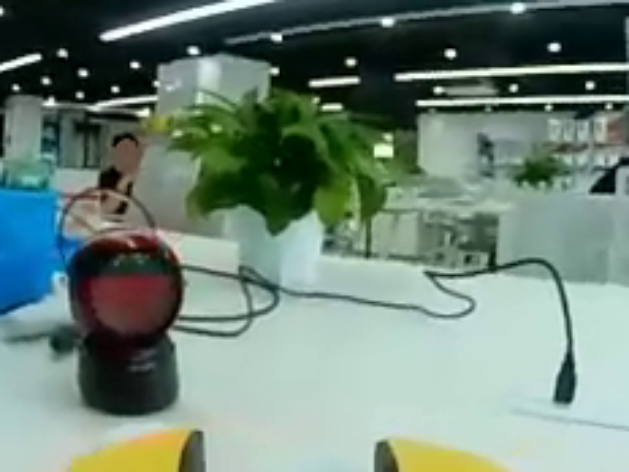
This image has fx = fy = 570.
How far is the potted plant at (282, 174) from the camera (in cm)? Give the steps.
True size ≈ 26.5 cm
Edges: (207, 102), (335, 224)
Size in the image = √((335 - 207)² + (224 - 102)²) = 177 px
Depth = focal length × true size / size in the image = 570 × 26.5 / 177 = 85.3 cm
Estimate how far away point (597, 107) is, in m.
4.834
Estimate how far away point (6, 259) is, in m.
0.592
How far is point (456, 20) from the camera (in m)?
5.027
